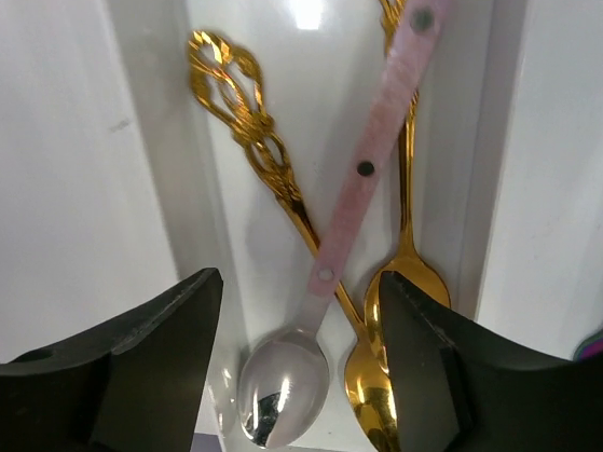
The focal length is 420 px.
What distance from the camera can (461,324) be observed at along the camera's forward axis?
3.64 inches

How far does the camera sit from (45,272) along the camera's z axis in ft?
0.680

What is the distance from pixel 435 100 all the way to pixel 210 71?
2.89 inches

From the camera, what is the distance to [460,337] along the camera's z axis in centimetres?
8.5

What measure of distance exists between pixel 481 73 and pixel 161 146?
0.103 meters

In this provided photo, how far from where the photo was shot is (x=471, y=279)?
0.164 m

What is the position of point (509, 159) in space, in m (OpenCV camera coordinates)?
(0.070, -0.022, 0.139)

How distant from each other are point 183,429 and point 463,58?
0.133 m

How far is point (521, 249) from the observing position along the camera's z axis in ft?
0.506

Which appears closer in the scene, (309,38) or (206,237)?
(309,38)

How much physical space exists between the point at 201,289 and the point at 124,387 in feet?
0.172

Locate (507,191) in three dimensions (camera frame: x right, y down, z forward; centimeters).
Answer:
(7.2, -1.2, 14.4)

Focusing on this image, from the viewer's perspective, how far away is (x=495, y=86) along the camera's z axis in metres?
0.128

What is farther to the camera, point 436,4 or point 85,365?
point 436,4

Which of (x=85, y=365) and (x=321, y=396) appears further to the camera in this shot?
(x=321, y=396)

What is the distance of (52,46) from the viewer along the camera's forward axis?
150 millimetres

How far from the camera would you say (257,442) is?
7.63 inches
